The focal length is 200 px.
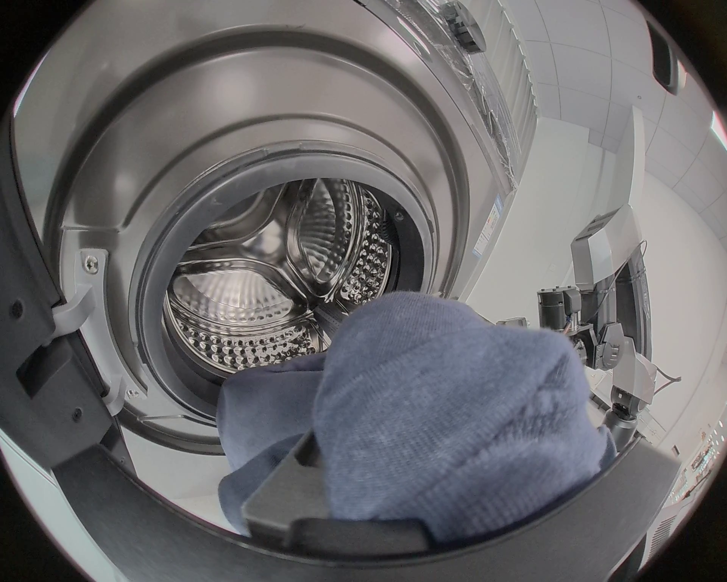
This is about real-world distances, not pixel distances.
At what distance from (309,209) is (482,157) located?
34.5cm

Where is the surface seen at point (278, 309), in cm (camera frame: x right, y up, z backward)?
(-22.2, -4.9, -49.0)

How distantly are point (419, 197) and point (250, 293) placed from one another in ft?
1.372

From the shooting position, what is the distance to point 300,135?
0.095 metres

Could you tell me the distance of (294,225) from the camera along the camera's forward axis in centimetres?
39.3

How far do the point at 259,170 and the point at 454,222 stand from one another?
22.9 cm

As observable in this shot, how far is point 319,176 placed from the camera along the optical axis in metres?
0.112

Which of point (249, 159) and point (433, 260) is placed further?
point (433, 260)

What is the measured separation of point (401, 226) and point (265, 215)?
275 millimetres

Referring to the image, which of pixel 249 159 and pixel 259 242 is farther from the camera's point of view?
pixel 259 242

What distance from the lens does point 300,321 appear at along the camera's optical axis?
0.523 metres

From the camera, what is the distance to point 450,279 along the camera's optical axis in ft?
1.004

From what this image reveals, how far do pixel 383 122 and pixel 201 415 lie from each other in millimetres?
310

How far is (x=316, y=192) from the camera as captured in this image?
405mm

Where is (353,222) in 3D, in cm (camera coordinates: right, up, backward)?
(-2.7, 18.3, -51.2)

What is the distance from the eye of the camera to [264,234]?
361mm

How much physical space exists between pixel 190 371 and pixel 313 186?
39.7 centimetres

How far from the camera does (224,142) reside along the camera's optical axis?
0.243 ft

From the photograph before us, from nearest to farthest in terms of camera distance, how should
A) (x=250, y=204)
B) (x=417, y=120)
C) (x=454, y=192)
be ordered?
(x=417, y=120), (x=454, y=192), (x=250, y=204)

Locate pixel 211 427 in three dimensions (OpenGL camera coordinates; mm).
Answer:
(-173, -156, -160)

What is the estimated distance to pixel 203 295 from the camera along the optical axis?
35.5 centimetres

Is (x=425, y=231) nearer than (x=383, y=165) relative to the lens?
No

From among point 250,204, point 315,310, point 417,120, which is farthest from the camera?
point 315,310
